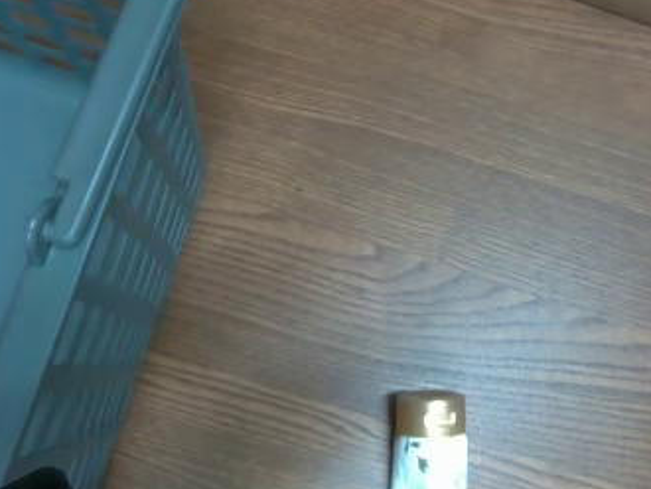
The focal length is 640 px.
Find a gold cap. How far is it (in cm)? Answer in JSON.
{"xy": [427, 413], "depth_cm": 43.0}
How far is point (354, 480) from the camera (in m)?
0.45
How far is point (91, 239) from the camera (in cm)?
22.0
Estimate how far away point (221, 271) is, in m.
0.46
